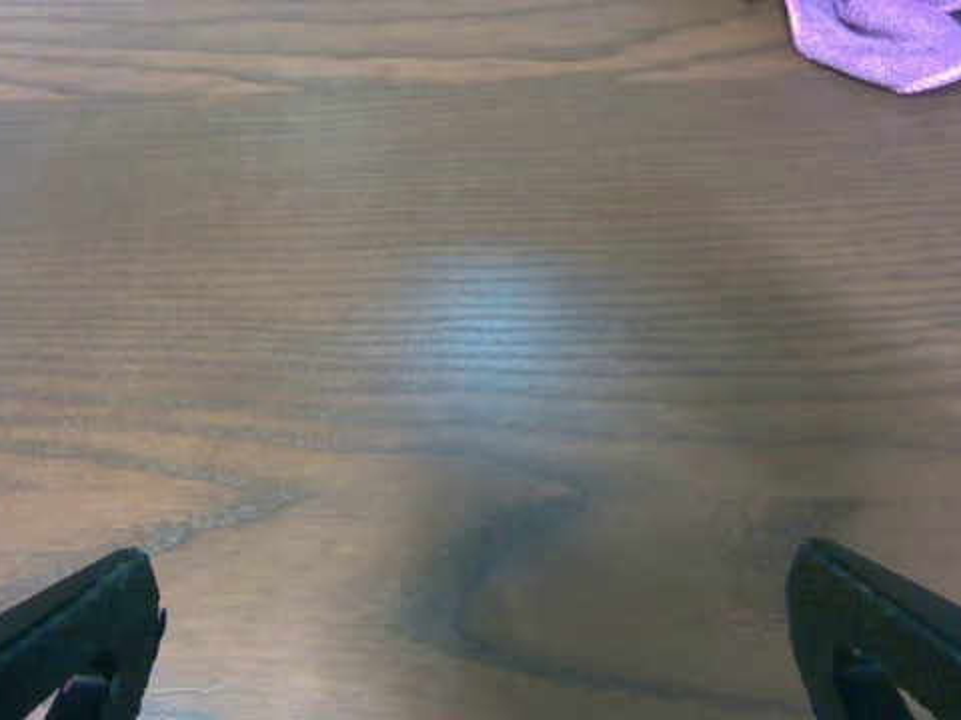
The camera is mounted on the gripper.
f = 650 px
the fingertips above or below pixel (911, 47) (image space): below
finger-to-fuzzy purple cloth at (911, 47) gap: 29.1 cm
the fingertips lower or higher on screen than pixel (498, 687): higher
